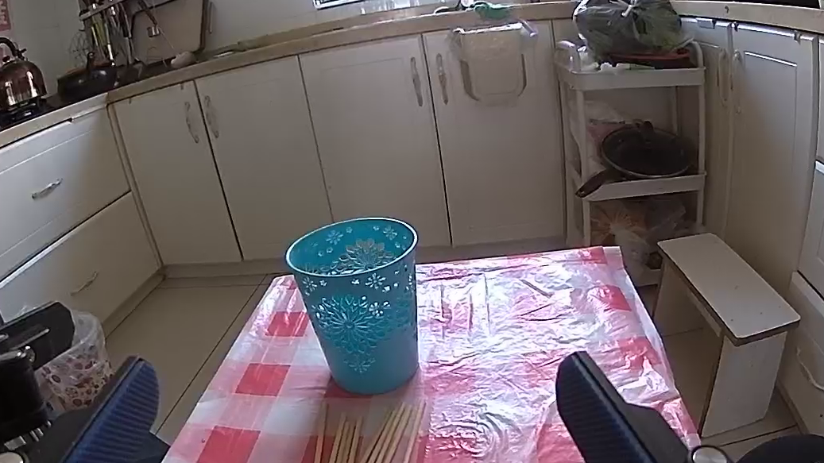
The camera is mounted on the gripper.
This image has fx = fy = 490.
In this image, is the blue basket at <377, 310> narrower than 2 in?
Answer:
nope
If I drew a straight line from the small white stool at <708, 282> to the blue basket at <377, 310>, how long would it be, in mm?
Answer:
approximately 744 mm
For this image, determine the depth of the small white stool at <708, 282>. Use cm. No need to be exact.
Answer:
approximately 78 cm
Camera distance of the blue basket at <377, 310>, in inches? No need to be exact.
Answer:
approximately 18 in
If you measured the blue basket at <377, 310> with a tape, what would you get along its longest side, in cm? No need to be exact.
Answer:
approximately 19 cm
